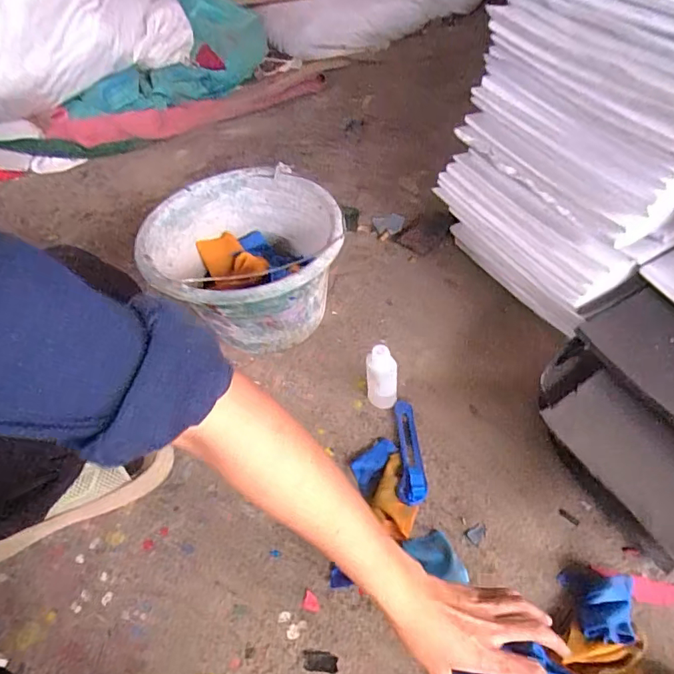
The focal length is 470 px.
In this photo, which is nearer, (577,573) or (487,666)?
(487,666)

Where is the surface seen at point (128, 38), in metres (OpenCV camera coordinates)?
(-0.419, -0.606, 1.086)

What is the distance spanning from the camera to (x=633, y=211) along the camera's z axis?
0.472 metres

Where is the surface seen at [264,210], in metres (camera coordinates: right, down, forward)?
(-0.098, -0.177, 0.713)

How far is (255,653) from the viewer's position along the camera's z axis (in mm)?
448

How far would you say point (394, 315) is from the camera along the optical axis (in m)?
0.696

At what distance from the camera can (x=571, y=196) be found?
0.527 meters

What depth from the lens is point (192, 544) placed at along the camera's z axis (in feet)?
1.724

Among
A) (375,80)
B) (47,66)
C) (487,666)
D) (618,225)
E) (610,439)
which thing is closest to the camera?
(487,666)

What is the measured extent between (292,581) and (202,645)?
10.2cm

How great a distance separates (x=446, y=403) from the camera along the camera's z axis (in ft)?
1.957

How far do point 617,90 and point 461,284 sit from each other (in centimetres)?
31.6

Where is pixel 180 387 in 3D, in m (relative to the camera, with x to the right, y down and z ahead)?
(-0.080, 0.028, 0.255)

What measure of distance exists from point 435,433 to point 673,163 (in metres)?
0.368

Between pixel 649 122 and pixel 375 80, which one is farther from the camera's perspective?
pixel 375 80

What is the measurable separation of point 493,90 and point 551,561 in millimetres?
559

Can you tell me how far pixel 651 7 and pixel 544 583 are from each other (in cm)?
55.9

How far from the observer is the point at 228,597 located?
1.591 ft

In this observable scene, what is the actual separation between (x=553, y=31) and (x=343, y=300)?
408 mm

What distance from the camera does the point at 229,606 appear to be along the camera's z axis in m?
0.479

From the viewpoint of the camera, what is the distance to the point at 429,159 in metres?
0.954

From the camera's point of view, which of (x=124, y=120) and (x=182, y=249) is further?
(x=124, y=120)

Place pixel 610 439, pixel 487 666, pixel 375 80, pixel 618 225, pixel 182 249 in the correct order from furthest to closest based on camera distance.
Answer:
pixel 375 80
pixel 182 249
pixel 618 225
pixel 610 439
pixel 487 666
